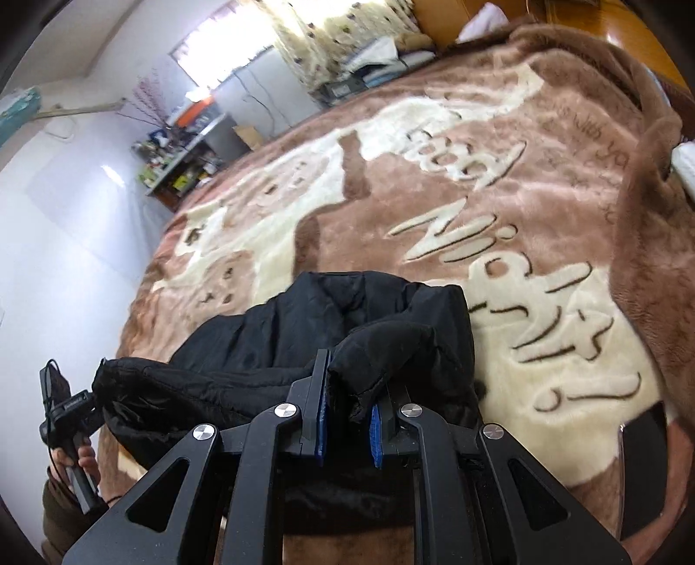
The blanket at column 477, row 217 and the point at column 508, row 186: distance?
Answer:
0.081 m
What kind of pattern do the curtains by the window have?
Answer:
Small dark spots on a pale background
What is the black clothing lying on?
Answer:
A brown and cream blanket
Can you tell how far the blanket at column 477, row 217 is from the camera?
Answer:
0.322 m
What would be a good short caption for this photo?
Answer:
Gripper handling a black garment indoors
